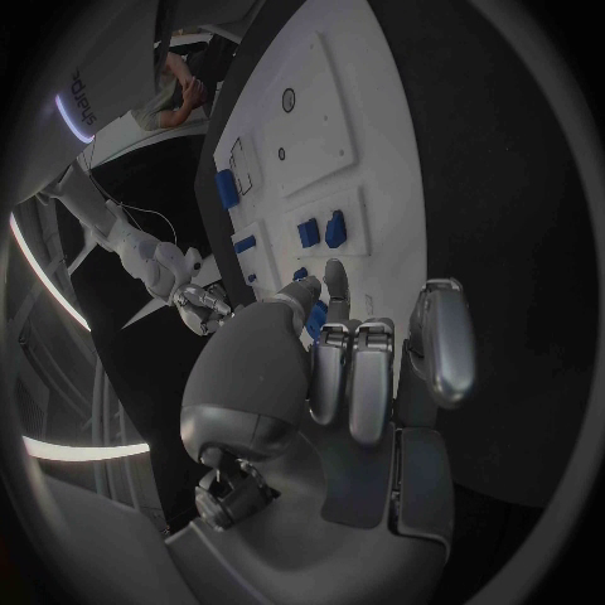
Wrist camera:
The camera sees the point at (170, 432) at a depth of 94 cm.
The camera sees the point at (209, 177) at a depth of 38 cm.
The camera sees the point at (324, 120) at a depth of 11 cm.
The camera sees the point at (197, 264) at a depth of 32 cm.
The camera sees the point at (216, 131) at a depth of 27 cm.
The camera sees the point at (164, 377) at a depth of 101 cm.
